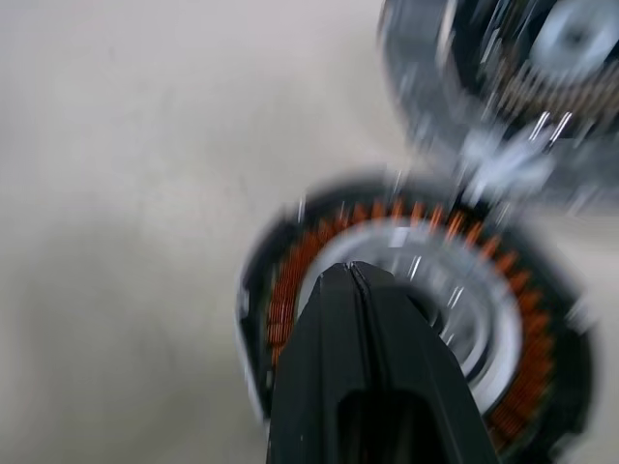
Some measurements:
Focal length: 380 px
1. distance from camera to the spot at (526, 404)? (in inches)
3.7
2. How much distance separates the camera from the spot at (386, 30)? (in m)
0.105
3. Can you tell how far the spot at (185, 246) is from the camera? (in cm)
14.7
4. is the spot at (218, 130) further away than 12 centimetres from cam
Yes
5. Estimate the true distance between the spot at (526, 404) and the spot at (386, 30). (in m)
0.104
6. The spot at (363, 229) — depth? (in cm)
12.2
